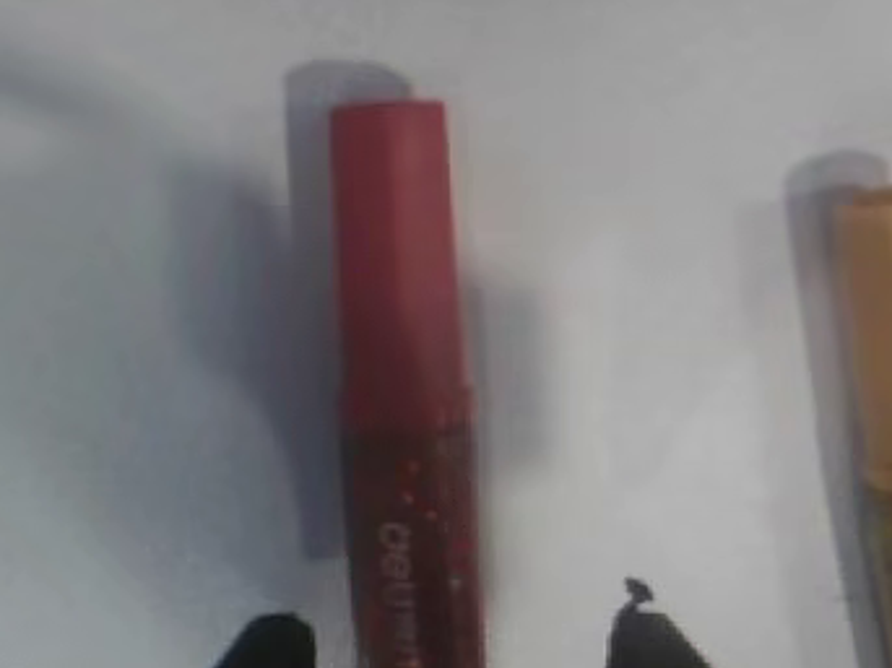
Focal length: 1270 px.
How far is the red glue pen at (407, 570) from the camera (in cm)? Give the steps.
Real size ≈ 1.3 cm
Edge pixels: (352, 573), (477, 567)
Size in pixels = √((477 - 352)² + (573 - 567)²) = 125 px
Depth = focal length · real size / size in pixels = 1270 · 1.3 / 125 = 13.2 cm
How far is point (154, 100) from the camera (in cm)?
12.6
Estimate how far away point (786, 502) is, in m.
0.151
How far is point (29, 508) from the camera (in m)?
0.132
